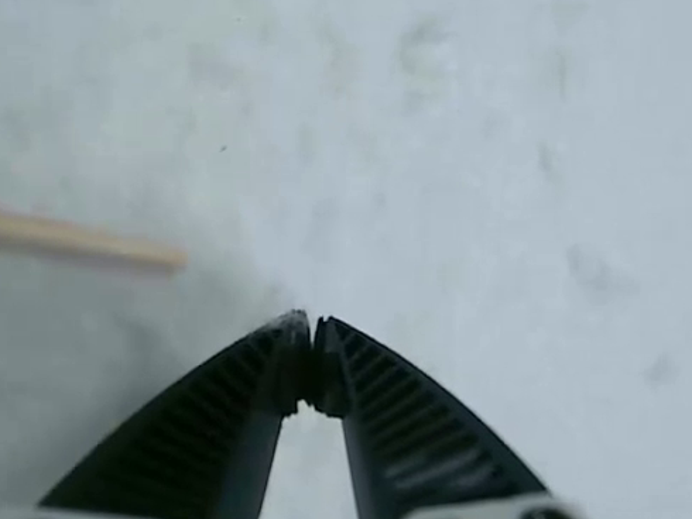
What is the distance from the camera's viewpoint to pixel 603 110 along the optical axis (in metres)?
0.185

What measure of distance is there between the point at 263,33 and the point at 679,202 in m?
0.132

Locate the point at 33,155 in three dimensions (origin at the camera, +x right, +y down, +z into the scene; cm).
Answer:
(-6.5, -2.1, 13.1)

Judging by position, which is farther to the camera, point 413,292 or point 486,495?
point 413,292

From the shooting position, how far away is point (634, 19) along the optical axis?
0.633 feet

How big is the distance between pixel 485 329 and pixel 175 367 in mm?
78

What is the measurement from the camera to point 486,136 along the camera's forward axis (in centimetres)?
17.1

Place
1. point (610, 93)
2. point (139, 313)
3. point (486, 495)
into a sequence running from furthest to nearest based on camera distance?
point (610, 93) → point (139, 313) → point (486, 495)

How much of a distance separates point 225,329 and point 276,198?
3.3 centimetres

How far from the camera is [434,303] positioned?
0.160 m

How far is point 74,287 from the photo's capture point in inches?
5.17

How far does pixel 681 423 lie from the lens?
0.184 m

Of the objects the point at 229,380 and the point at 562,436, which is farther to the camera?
the point at 562,436

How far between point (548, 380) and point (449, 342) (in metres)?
0.031

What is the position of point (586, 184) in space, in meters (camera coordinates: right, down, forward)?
(0.068, -0.021, 0.181)

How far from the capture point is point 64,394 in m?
0.129

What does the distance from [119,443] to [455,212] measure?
10.2 cm

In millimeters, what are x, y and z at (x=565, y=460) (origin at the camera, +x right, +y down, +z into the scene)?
(57, 53, 169)

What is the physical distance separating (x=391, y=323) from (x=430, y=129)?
5.2cm

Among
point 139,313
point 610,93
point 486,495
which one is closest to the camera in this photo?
point 486,495

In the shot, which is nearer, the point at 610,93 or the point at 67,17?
the point at 67,17

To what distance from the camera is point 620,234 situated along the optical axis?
183 mm

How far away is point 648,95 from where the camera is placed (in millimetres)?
192
